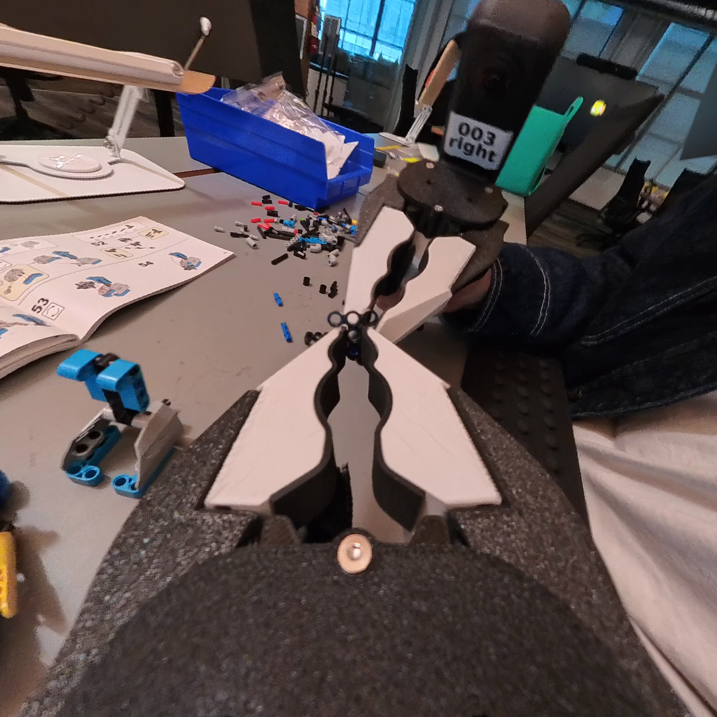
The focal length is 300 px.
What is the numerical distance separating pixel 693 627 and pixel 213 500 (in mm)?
261

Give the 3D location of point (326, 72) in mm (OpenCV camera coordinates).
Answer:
(-352, -3191, 3354)

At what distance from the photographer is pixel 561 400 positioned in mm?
278

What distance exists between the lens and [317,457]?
2.86 inches

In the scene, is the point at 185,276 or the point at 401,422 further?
the point at 185,276

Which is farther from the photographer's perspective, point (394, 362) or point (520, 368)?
point (520, 368)

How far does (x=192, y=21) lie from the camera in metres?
0.362

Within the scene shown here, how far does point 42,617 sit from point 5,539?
0.116 feet

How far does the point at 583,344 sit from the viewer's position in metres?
0.305

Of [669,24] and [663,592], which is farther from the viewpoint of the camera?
[669,24]

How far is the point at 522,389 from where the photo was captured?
0.275 metres

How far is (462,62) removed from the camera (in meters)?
0.153

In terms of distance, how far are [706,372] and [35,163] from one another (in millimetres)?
703

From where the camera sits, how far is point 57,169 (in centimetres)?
37.1

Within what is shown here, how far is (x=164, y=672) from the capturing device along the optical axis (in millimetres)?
39

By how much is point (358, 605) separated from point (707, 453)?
0.268 m

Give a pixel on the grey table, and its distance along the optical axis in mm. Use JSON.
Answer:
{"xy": [217, 349], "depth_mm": 247}

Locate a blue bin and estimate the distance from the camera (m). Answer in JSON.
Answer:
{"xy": [271, 147], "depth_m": 0.474}

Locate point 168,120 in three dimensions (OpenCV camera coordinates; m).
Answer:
(-1.207, -1.508, 1.908)
